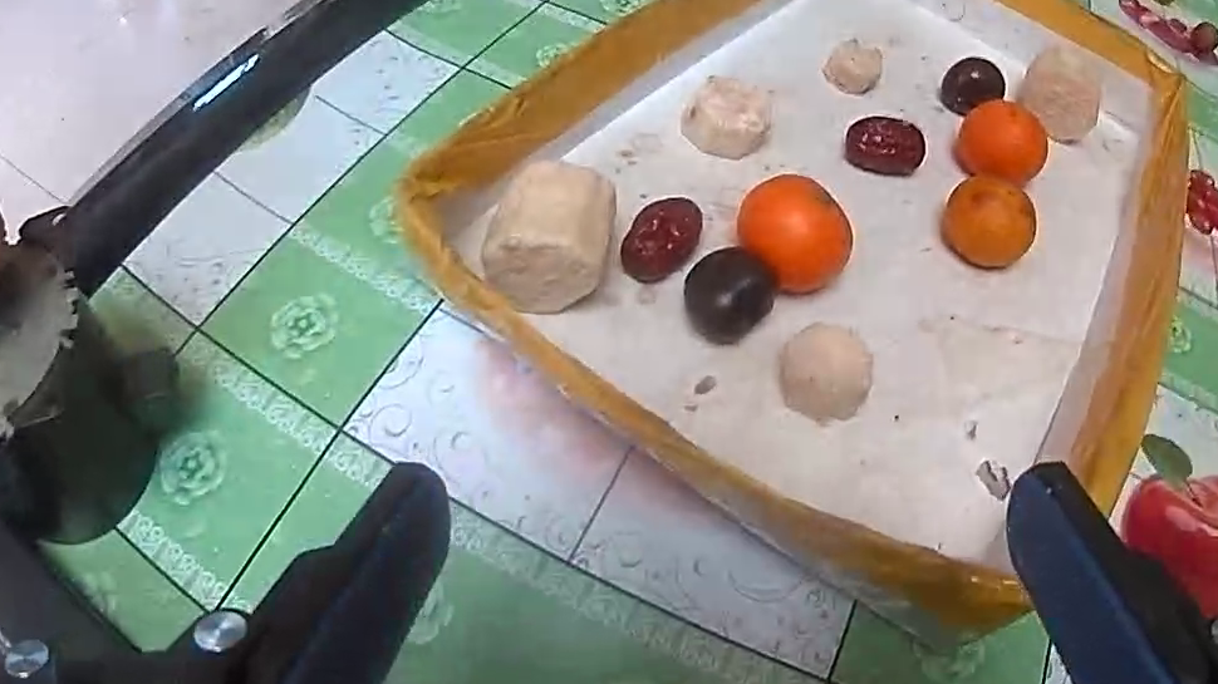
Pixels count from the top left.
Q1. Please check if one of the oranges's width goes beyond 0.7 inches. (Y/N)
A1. Y

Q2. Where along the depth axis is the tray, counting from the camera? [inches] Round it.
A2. around 8 inches

